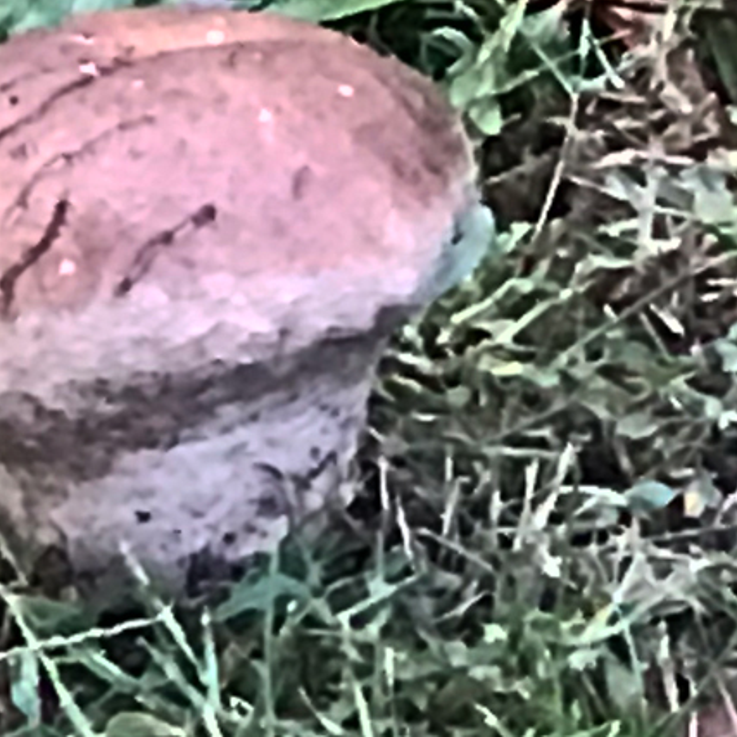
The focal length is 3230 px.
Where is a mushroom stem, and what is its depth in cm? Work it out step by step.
Pixel: (202, 475)
Endpoints: (30, 537), (365, 413)
Apparent size = √((365 - 30)² + (537 - 413)²) = 357 px
Actual size ≈ 6.5 cm
Depth = focal length × actual size / apparent size = 3230 × 6.5 / 357 = 58.8 cm
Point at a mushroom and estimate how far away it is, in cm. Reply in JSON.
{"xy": [161, 271], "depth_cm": 54.5}
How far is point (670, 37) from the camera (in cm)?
73.1
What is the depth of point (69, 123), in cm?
55.9
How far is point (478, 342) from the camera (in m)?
0.662
